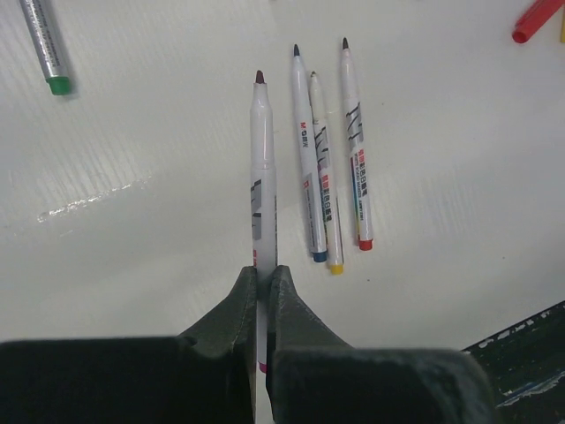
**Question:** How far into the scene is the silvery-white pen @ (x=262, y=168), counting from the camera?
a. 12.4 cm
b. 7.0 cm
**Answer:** a

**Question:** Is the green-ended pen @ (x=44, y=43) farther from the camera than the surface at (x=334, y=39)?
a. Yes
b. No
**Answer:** b

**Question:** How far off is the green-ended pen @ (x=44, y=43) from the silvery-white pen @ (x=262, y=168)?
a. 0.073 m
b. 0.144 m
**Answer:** b

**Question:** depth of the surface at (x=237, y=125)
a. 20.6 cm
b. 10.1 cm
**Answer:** a

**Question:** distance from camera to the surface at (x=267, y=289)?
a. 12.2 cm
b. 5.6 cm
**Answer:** a

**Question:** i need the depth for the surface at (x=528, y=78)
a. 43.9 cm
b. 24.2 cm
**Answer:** b

